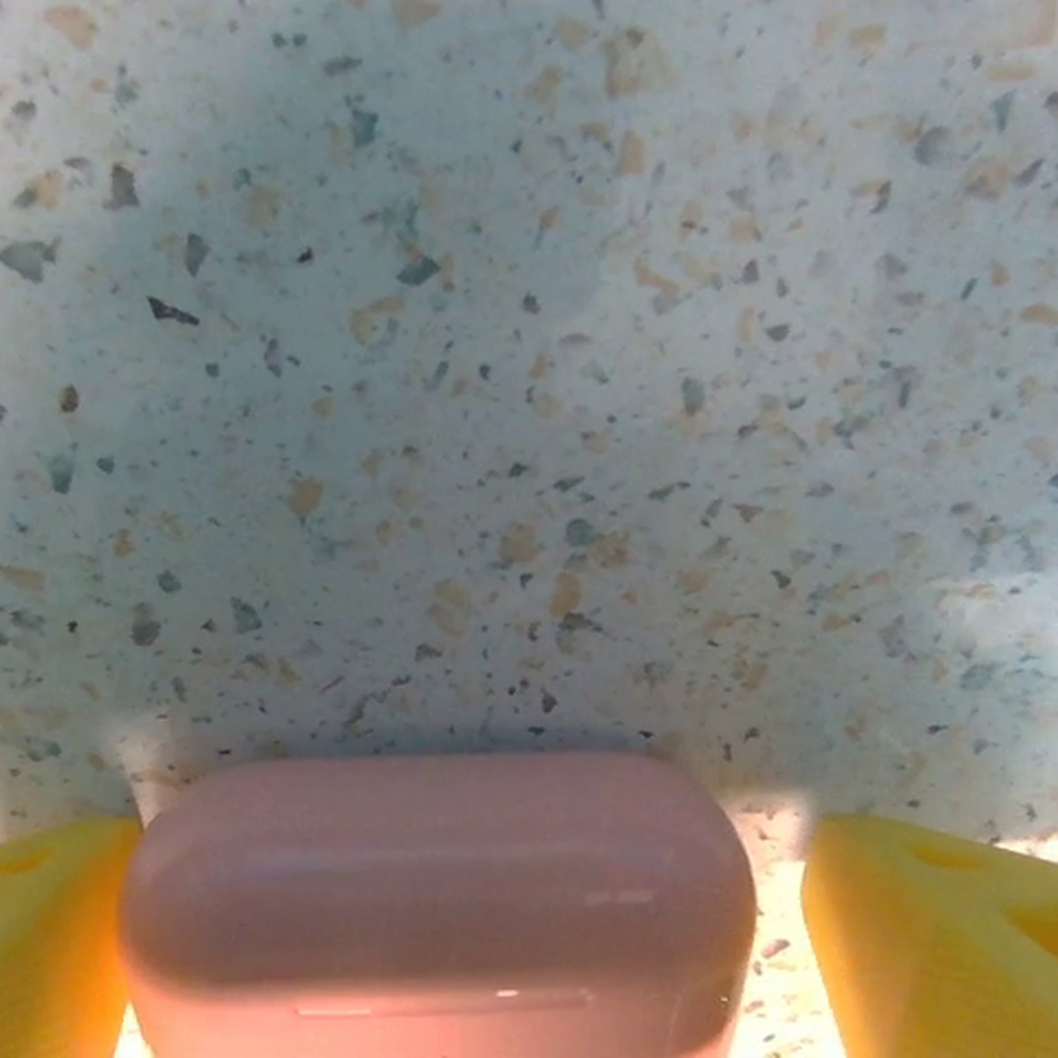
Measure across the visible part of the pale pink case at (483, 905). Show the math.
Actual size: about 5.7 cm
Opposite edges: (124, 905), (752, 905)
Apparent size = 752 - 124 = 628 px
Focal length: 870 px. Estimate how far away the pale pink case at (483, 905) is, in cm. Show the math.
Depth = focal length * actual size / apparent size = 870 * 5.7 / 628 = 7.9 cm
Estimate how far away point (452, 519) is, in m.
0.079
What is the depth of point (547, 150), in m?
0.068
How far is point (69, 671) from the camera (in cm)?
8.4
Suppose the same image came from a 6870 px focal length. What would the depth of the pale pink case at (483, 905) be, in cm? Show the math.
Depth = focal length * actual size / apparent size = 6870 * 5.7 / 628 = 62.4 cm
